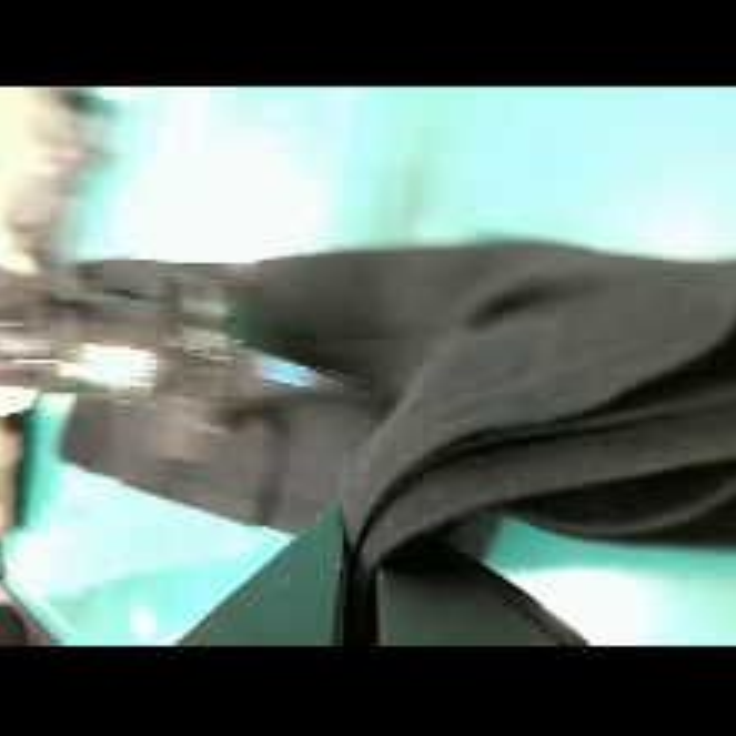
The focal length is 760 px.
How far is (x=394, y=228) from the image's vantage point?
449mm

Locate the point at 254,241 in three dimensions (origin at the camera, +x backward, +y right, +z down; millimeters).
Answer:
(-525, -78, -87)

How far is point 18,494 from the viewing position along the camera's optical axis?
0.762 metres

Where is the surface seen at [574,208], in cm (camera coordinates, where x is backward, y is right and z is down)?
(-38.2, 10.0, -7.7)

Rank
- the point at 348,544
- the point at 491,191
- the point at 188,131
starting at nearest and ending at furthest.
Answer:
1. the point at 348,544
2. the point at 491,191
3. the point at 188,131

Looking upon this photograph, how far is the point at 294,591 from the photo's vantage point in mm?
117

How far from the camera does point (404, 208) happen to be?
44.5 centimetres

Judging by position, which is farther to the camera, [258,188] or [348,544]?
[258,188]

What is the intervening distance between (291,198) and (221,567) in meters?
0.271

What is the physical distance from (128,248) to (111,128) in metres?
0.108

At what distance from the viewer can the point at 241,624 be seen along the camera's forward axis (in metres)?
0.106

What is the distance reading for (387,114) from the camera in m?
0.456

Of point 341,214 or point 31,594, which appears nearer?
point 341,214

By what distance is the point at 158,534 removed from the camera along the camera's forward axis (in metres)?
0.608

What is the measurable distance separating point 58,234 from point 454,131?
0.423 m

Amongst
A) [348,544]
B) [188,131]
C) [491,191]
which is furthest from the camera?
[188,131]

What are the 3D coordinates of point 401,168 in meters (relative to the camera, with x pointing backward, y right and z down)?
(-0.449, 0.019, -0.115)

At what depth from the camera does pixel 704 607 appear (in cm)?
33.9

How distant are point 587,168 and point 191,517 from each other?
37.6 cm

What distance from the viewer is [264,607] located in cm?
11.2

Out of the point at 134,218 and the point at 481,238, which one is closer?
the point at 481,238

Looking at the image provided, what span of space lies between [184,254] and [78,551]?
30.8 cm

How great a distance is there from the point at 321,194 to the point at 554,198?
0.159 meters
